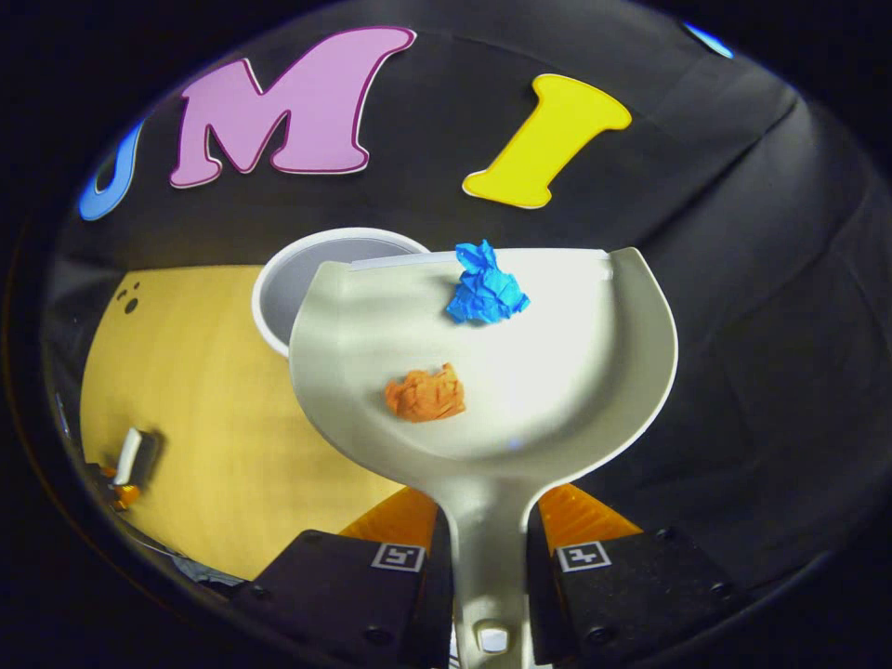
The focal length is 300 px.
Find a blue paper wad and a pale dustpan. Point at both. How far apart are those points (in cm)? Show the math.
Blue paper wad: at (484, 288), depth ≈ 16.8 cm
Pale dustpan: at (542, 372), depth ≈ 17.1 cm
Difference in the image plane ≈ 6.5 cm
Depth difference = 17.1 - 16.8 = 0.3 cm
Straight-line distance = sqrt(difference in the image plane^2 + depth difference^2) = sqrt(6.5^2 + 0.3^2) = 6.5 cm
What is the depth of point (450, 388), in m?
0.161
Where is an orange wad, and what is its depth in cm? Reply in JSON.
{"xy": [425, 394], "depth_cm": 15.6}
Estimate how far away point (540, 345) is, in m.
0.176
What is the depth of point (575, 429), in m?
0.151
